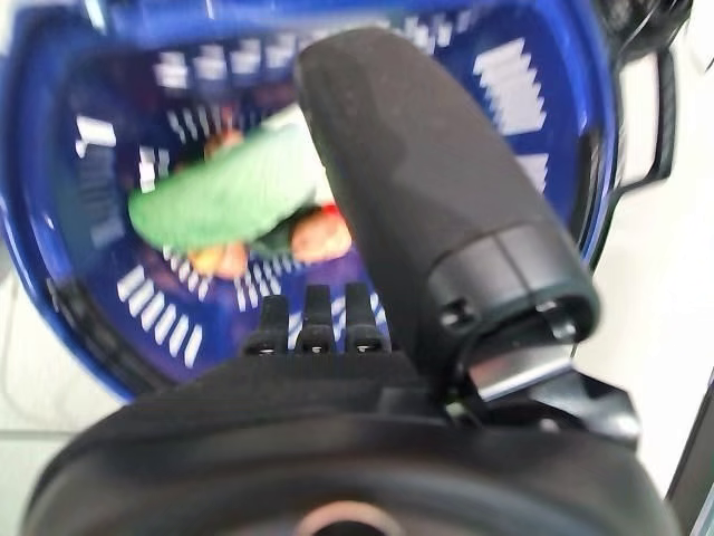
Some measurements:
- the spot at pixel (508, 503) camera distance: 4.4 centimetres
